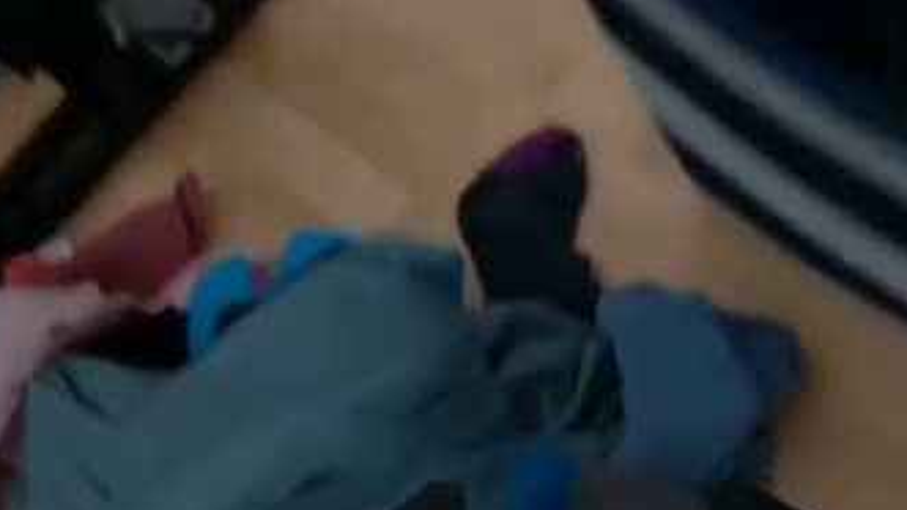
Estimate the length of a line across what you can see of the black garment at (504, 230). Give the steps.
Actual size ≈ 6.6 cm
Endpoints: (462, 235), (577, 223)
Size in pixels = sqrt((577 - 462)^2 + (235 - 223)^2) = 116 px
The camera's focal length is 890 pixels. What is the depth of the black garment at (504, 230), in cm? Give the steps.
Depth = focal length * actual size / size in pixels = 890 * 6.6 / 116 = 50.6 cm
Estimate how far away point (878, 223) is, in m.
0.286
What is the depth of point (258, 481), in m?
0.321
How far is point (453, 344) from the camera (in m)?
0.372
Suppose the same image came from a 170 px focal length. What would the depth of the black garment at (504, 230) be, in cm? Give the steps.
Depth = focal length * actual size / size in pixels = 170 * 6.6 / 116 = 9.7 cm
